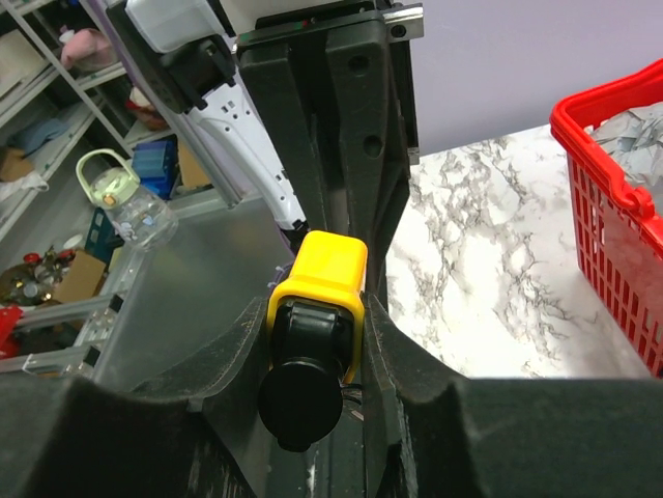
**Question:** Under 43 inches from the camera, the point at (x=182, y=280)?
**Answer:** Yep.

**Question:** camera to the point at (x=186, y=199) distance pls
(Unit: inches) Number only.
**Answer:** 38.8

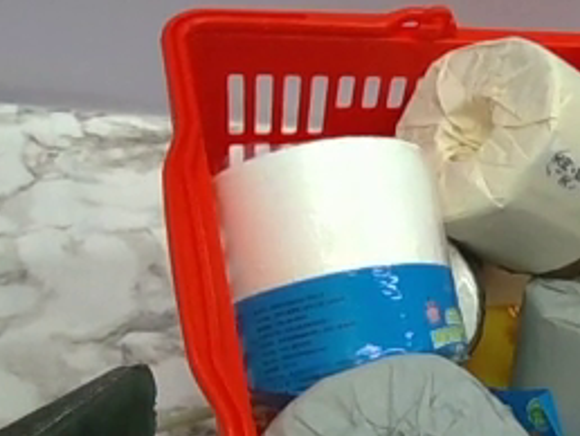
**Question:** Under 10 inches from the camera, the point at (x=439, y=160)?
**Answer:** Nope.

**Question:** camera to the white roll @ (x=333, y=257) distance pls
(Unit: inches) Number only.
**Answer:** 15.2

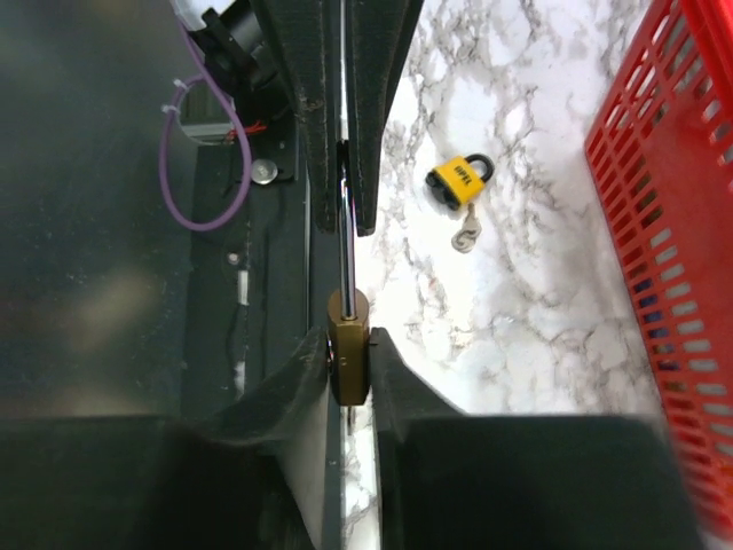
**Question:** Under 8.3 inches from the camera, the little key @ (x=463, y=237)?
**Answer:** Nope.

**Question:** camera to the yellow padlock @ (x=459, y=179) distance pls
(Unit: inches) Number only.
**Answer:** 17.8

